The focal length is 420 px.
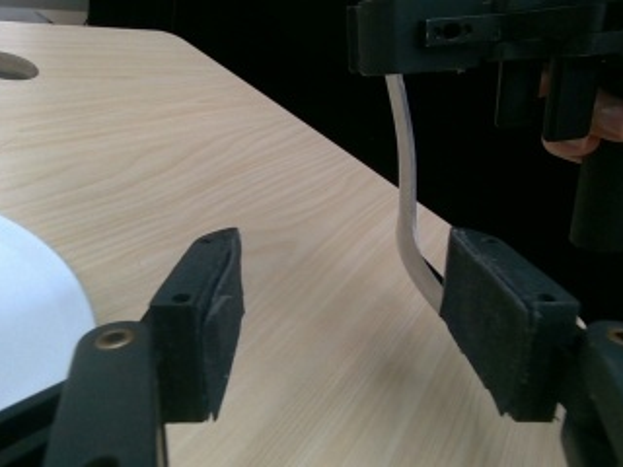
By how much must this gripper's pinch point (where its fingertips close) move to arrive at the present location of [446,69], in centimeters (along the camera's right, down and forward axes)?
(3.8, -6.3, 2.8)

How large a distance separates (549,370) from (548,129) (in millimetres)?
111

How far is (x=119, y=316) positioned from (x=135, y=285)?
0.023m

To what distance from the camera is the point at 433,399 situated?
0.842ft

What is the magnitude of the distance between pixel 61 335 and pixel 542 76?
233mm

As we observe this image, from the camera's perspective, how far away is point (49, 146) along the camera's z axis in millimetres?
286

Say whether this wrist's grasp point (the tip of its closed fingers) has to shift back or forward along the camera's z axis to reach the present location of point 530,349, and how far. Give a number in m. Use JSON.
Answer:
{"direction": "back", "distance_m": 0.043}

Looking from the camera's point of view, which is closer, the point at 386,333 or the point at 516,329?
the point at 516,329

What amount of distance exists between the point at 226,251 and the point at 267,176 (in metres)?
0.293

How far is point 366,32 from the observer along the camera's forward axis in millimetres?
137

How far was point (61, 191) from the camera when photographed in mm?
259

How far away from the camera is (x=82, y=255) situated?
230 mm

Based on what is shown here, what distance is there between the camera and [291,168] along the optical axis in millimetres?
403

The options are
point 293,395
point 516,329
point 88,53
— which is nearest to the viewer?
point 516,329

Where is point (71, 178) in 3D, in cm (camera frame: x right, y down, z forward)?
(-15.7, -3.6, 27.1)

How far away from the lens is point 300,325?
0.843ft

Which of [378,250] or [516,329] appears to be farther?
[378,250]

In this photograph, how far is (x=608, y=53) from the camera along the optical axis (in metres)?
0.129

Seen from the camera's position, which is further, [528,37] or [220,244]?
[528,37]

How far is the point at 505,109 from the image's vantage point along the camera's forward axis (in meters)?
0.182

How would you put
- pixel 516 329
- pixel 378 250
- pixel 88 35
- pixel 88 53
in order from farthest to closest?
pixel 88 35 > pixel 88 53 > pixel 378 250 > pixel 516 329

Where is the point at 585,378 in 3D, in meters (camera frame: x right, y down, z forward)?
(0.042, 0.022, 0.064)

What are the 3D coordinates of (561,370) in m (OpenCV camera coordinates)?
(0.042, 0.023, 0.071)

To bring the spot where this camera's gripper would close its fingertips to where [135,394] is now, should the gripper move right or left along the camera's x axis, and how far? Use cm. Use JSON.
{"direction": "left", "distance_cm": 3.0}

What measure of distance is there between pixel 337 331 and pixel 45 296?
16.1 centimetres

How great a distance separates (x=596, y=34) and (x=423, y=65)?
0.050 m

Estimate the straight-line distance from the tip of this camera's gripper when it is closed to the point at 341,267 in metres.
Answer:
0.206
